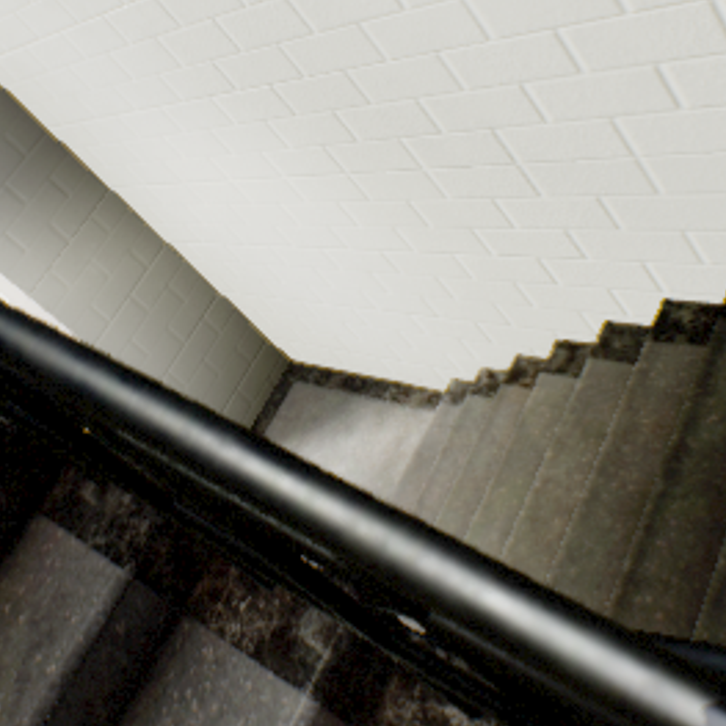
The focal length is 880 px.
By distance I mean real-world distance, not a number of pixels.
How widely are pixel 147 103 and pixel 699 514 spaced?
2.64 metres

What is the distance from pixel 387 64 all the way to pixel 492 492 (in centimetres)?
171

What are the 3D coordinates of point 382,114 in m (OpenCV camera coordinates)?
(0.06, -0.86, 2.97)

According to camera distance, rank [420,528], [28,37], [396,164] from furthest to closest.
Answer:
[28,37], [396,164], [420,528]

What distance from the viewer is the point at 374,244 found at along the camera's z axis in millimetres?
3873

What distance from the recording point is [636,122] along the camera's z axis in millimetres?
2463

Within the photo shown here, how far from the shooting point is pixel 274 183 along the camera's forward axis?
3813 mm

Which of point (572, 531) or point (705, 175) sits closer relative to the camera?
point (705, 175)

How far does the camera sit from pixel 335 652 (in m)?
1.36

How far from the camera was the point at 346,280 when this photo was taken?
436cm

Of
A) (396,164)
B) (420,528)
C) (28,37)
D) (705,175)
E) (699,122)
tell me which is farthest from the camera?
(28,37)

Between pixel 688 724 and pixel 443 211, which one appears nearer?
pixel 688 724

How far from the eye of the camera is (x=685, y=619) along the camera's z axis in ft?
7.92

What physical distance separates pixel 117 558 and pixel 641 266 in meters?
2.19

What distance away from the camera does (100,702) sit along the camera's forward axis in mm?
1478

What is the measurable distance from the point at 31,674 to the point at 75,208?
3.75 metres

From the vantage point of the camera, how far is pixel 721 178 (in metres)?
2.51

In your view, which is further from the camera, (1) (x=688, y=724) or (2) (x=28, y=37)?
(2) (x=28, y=37)

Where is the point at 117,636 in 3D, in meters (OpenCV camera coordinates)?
(-0.40, 0.43, 1.48)

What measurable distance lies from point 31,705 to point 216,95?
2549 mm

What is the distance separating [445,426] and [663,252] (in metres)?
1.90

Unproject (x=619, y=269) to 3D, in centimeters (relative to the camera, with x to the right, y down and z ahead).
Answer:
(86, -35, 315)

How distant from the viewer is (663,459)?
267cm
